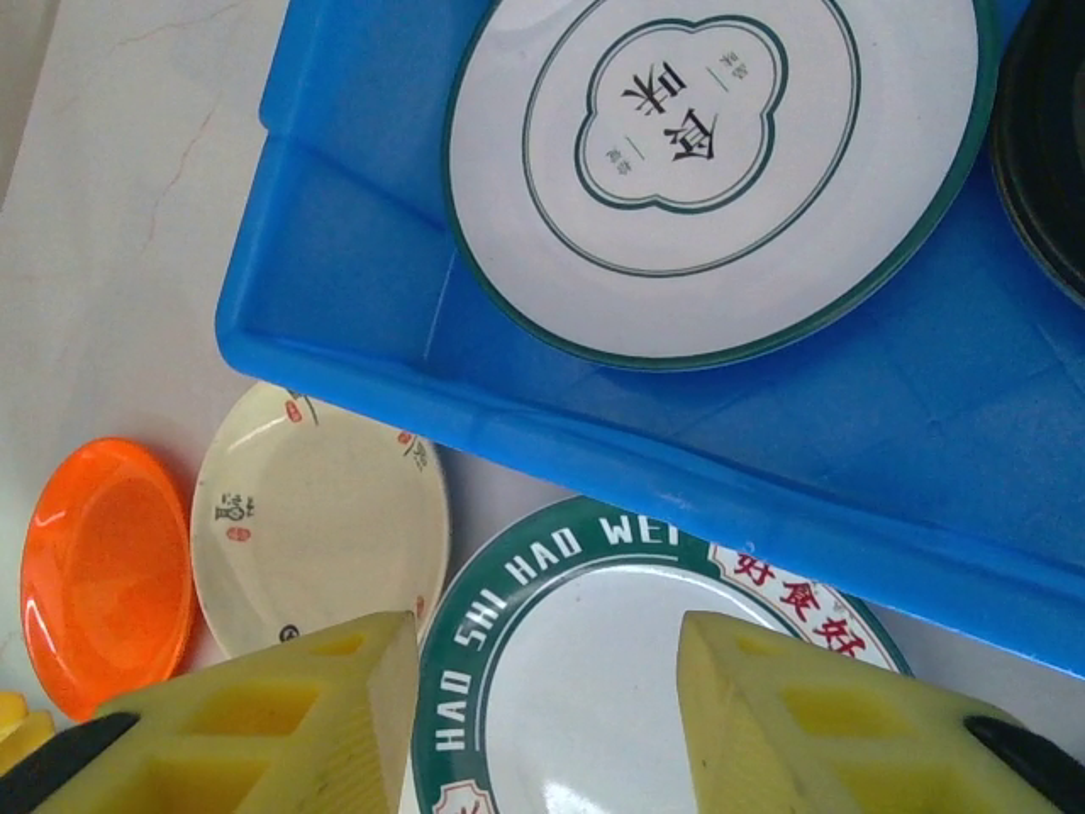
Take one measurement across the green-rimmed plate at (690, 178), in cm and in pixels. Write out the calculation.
Real size ≈ 17.1 cm
Edges: (448, 183), (960, 183)
Apparent size = 960 - 448 = 512 px
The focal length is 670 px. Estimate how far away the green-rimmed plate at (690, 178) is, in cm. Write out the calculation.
Depth = focal length · real size / apparent size = 670 · 17.1 / 512 = 22.4 cm
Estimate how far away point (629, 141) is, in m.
0.24
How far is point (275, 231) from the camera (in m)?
0.21
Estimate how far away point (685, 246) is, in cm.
23.0
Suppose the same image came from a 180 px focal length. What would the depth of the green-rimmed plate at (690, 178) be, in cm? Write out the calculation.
Depth = focal length · real size / apparent size = 180 · 17.1 / 512 = 6.0 cm
